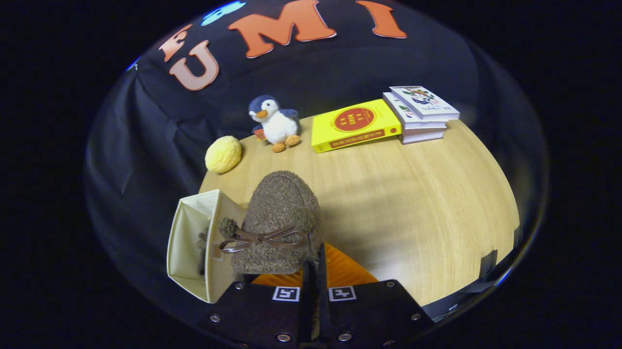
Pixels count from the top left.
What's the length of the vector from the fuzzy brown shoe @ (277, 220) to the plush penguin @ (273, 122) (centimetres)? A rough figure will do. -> 45 cm
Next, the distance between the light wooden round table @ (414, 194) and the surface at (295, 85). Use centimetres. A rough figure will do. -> 63 cm
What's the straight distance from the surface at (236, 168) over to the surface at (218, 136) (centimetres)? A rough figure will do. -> 52 cm
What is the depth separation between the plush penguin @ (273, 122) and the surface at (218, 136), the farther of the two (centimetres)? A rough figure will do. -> 39 cm
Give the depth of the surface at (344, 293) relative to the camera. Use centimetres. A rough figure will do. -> 6 cm
